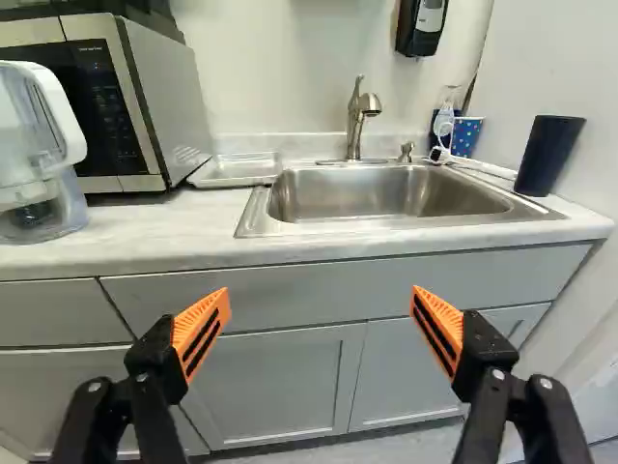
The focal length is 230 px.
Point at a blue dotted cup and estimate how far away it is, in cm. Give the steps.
Pixel: (465, 135)
Edge pixels: (452, 134), (478, 138)
Size in pixels = √((478 − 452)² + (138 − 134)²) = 26 px
Real size ≈ 8.1 cm
Distance from the camera = focal length × real size ÷ size in pixels = 230 × 8.1 ÷ 26 = 71.7 cm
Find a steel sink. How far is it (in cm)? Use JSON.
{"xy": [386, 198], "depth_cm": 83.3}
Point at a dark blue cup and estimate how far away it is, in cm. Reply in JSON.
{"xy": [549, 156], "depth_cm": 48.1}
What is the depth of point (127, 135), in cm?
42.6
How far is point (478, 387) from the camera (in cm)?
10.0
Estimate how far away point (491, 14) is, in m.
0.72
